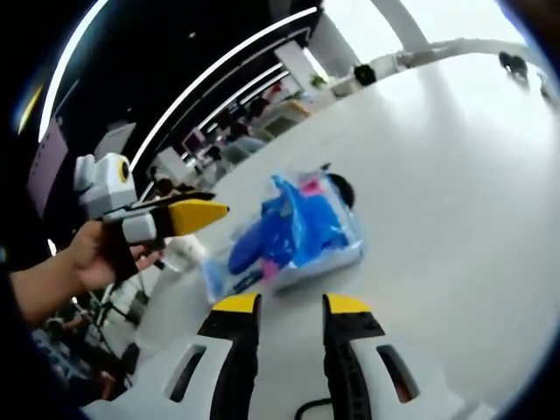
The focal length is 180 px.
Q1. Relative to the camera, is pixel column 417, row 80 nearer than the packets at column 293, row 236? Answer yes or no.
A1. no

Q2. Is pixel column 420, row 243 or pixel column 248, row 149 the nearer one?
A2. pixel column 420, row 243

Q3. Guess how far pixel column 262, row 167 is from the lens.
A3. 24.9 in

